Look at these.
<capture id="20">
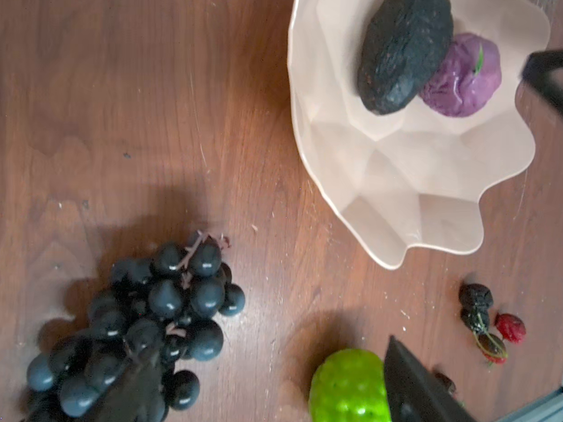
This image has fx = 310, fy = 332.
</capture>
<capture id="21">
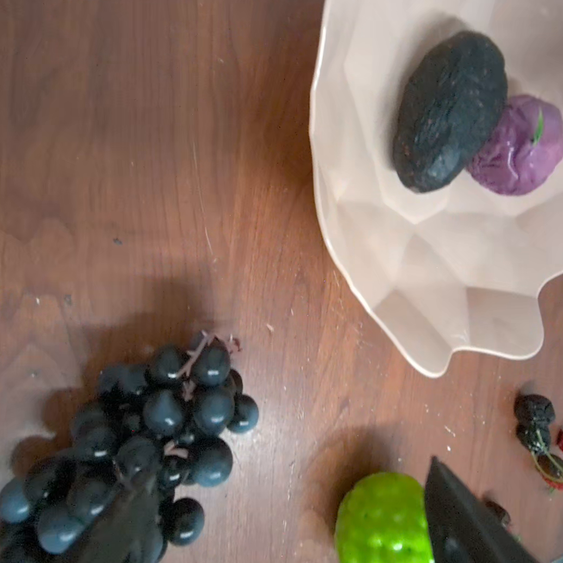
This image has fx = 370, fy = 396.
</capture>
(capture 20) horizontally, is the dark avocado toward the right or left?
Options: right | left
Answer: right
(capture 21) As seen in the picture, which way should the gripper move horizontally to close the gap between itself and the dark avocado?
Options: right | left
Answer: right
